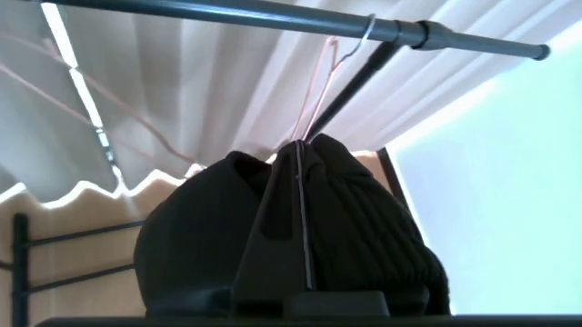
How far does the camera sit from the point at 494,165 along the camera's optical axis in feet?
4.164

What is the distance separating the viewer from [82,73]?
2.078ft

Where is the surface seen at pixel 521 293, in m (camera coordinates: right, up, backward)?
(0.961, -0.543, -1.218)

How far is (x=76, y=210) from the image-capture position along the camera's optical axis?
120.3 centimetres

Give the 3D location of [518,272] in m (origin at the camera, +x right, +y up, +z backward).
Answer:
(0.953, -0.454, -1.222)

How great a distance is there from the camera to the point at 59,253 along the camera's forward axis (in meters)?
1.124

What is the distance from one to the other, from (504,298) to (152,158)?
160.8 cm

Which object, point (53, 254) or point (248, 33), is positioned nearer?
point (248, 33)

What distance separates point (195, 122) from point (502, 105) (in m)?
1.208

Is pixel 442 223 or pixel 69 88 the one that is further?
pixel 442 223

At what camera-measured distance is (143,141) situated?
1.024m

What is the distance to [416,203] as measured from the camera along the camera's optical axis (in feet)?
5.506

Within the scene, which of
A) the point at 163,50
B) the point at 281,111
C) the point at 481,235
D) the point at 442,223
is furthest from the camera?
the point at 442,223

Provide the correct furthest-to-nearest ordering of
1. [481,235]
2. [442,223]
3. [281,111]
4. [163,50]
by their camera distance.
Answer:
1. [442,223]
2. [481,235]
3. [281,111]
4. [163,50]

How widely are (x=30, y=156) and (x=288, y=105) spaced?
0.806 meters

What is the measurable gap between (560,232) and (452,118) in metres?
0.613

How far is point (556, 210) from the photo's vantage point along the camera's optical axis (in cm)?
108.7

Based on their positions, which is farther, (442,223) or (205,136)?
(442,223)

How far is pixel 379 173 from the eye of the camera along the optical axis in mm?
1849

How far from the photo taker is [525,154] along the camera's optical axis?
116.1cm

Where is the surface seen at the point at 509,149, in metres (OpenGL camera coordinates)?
(0.901, 0.054, -1.206)

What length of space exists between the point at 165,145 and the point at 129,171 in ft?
0.661

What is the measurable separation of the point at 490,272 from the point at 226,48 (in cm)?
144.3
